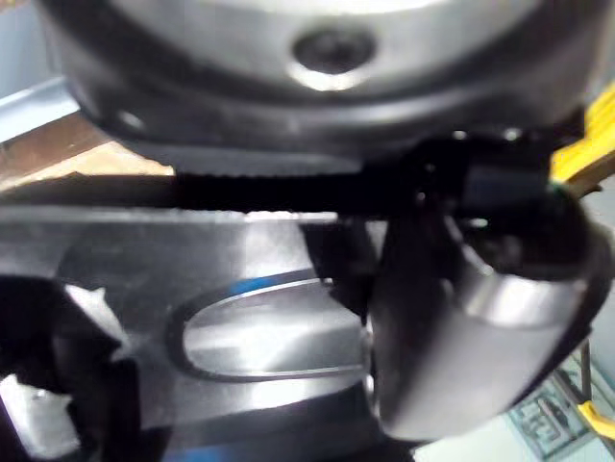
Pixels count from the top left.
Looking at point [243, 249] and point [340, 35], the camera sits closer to point [340, 35].
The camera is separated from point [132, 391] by 3.6 inches.
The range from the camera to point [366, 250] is 2.9 inches.
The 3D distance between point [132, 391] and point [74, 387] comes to 0.6 inches.
